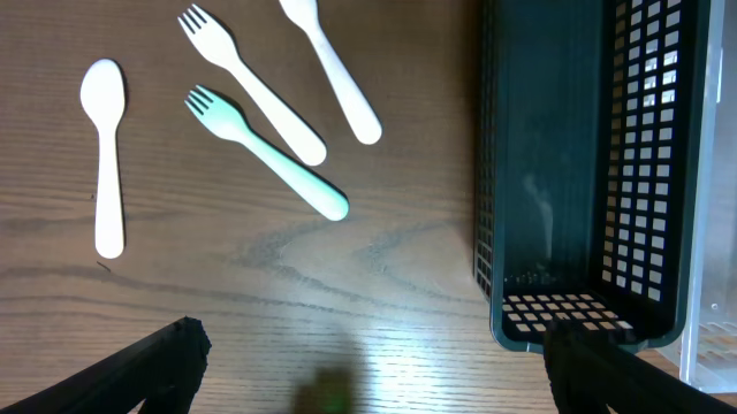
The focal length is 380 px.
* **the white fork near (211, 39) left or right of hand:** left
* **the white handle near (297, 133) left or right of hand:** left
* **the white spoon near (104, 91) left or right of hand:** left
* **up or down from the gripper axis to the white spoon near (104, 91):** up
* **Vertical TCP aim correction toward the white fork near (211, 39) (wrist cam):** up
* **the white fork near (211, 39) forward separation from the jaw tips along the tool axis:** 24.9 centimetres
